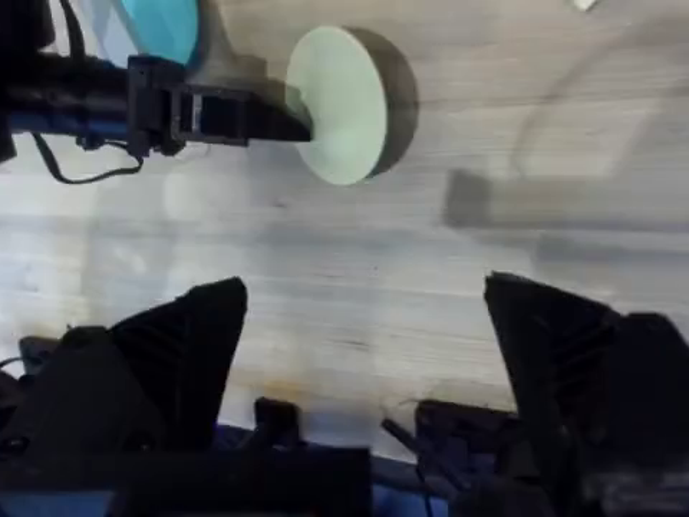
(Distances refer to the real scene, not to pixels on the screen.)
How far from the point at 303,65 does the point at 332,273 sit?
0.565 ft

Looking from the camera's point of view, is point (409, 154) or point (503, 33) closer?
point (503, 33)

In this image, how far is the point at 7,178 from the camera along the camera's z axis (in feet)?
1.94

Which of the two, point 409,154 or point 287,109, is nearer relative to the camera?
point 409,154

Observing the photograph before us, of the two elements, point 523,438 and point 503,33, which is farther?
point 523,438

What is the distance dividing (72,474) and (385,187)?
1.119 feet

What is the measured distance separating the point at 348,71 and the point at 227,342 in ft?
0.88

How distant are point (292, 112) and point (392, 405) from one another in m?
0.27

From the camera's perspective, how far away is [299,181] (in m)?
0.45

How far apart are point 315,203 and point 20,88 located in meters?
0.22

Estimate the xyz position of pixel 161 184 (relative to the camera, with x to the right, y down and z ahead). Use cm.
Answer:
(-17.4, -7.1, 50.7)

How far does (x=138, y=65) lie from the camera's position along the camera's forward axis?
0.34 m

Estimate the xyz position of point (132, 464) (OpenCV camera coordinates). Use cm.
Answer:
(-4.0, 3.9, 10.1)

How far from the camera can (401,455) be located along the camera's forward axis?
0.48 meters

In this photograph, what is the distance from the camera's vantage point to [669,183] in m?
0.34

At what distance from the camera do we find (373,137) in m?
0.38

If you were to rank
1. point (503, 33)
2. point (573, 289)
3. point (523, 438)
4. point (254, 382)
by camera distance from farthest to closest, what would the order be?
point (254, 382) > point (523, 438) > point (573, 289) > point (503, 33)

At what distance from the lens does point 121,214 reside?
538 millimetres

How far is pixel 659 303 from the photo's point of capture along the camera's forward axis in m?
0.36

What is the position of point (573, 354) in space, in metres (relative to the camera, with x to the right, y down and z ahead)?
(0.061, 0.025, 0.137)

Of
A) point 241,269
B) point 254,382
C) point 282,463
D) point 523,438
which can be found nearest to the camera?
point 282,463

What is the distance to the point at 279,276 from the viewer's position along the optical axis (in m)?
0.48

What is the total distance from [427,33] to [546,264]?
189mm
